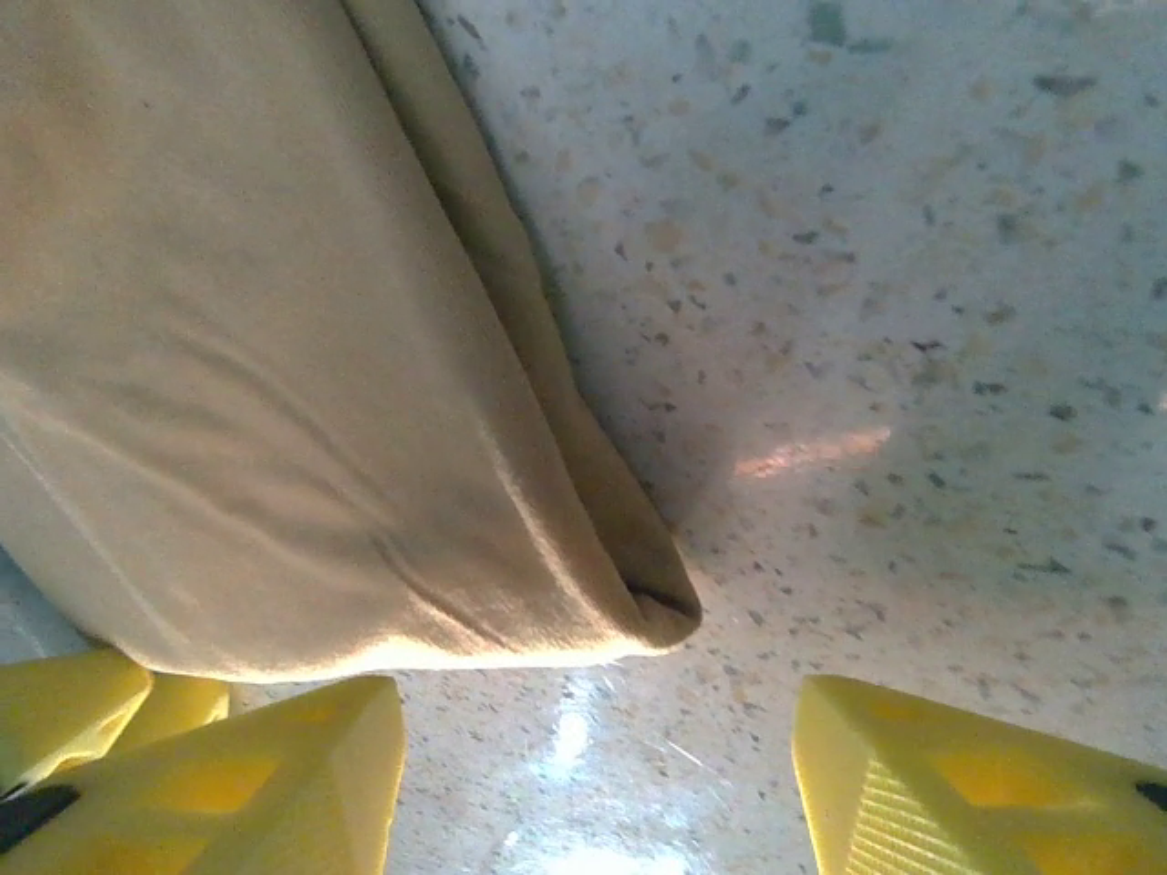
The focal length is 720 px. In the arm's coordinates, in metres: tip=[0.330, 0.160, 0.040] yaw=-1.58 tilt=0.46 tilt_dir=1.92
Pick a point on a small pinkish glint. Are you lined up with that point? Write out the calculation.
Small pinkish glint: pixel (812, 452)
Going straight down, the gripper lands at: (637, 632)
Gap right in the picture ≈ 0.018 m
Gap up in the picture ≈ 0.027 m
Picture right, in the arm's axes = (cos(yaw), sin(yaw)) = (cos(-1.58), sin(-1.58)) = (-0.009, -1.000)
Picture up, in the arm's axes = (-sin(yaw), cos(yaw)) = (1.000, -0.009)
Move = gap right × picture right + gap up × picture up = 0.018 × (-0.009, -1.000) + 0.027 × (1.000, -0.009) = (0.027, -0.018) m
Target = tip + move = (0.330, 0.160) + (0.027, -0.018) = (0.357, 0.142) m
Distance to move = √(0.027² + (-0.018)²) = 0.032 m
Lined up (within 0.02 m)? 0.032 ≥ 0.02, so no
